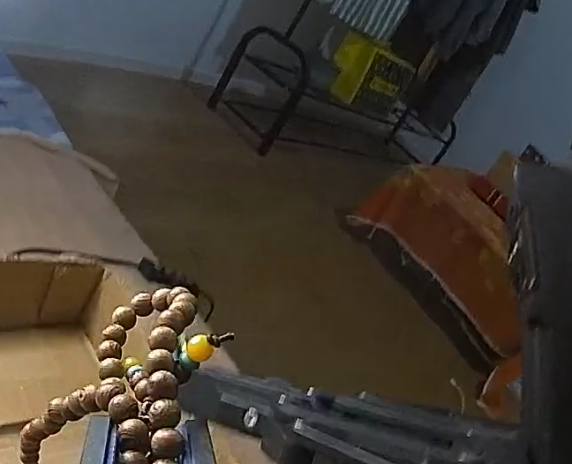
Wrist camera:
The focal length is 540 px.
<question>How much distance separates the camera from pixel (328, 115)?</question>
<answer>2.68 m</answer>
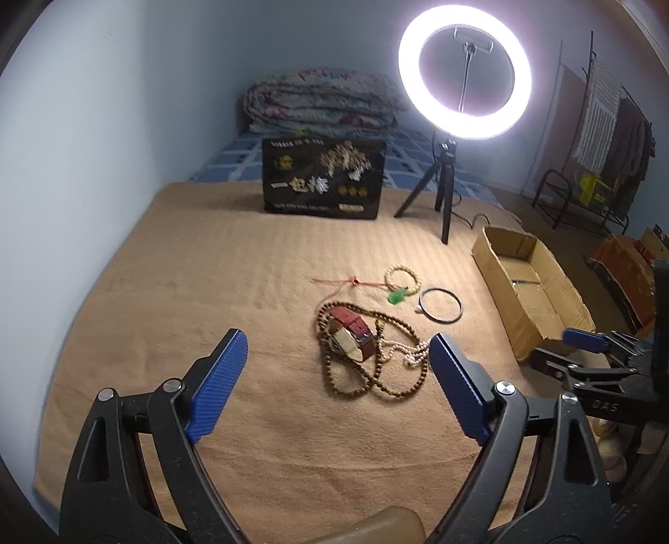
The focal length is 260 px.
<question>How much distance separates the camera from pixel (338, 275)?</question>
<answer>0.39 m</answer>
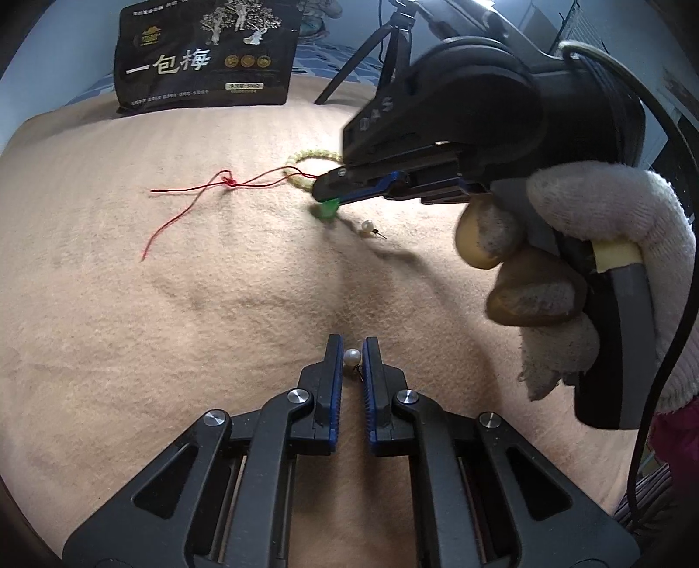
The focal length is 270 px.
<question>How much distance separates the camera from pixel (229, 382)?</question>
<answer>0.10 m</answer>
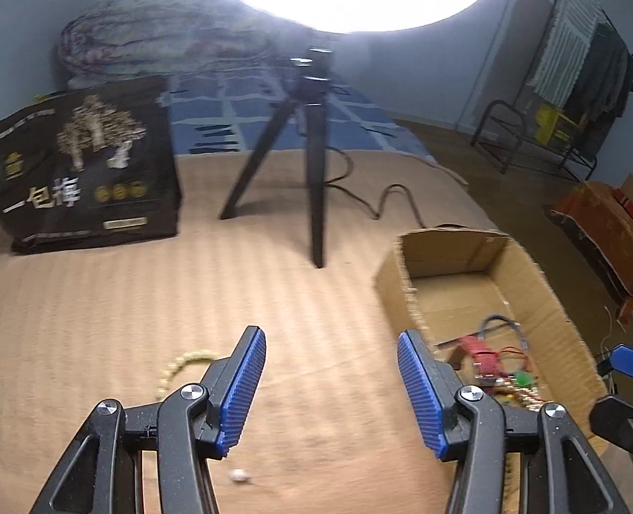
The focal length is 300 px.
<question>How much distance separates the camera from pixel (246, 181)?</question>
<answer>0.31 m</answer>
